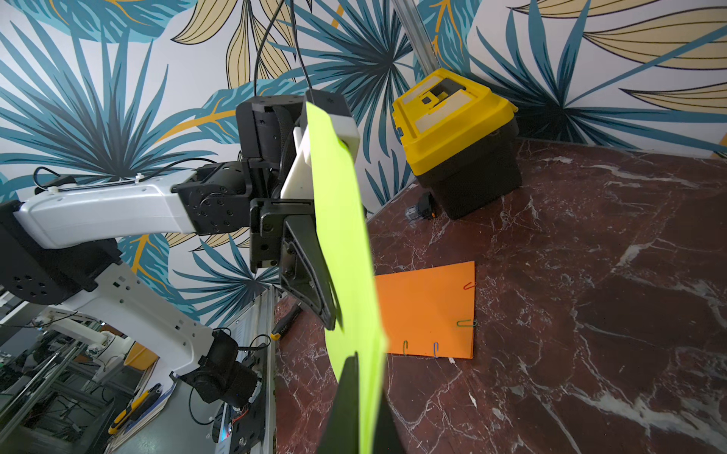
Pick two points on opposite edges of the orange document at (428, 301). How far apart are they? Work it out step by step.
Physical span ≈ 14.4 cm
Edges: (424, 269), (435, 356)
Span in pixels = sqrt((435 - 424)^2 + (356 - 269)^2) = 88 px
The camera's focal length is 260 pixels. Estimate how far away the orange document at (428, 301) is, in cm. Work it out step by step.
Distance from the camera = focal length * physical span / span in pixels = 260 * 14.4 / 88 = 42.5 cm
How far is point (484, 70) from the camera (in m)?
0.57
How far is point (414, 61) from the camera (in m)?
0.69
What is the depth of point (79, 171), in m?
0.57
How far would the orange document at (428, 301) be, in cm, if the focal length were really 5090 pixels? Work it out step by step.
Distance from the camera = focal length * physical span / span in pixels = 5090 * 14.4 / 88 = 832.9 cm
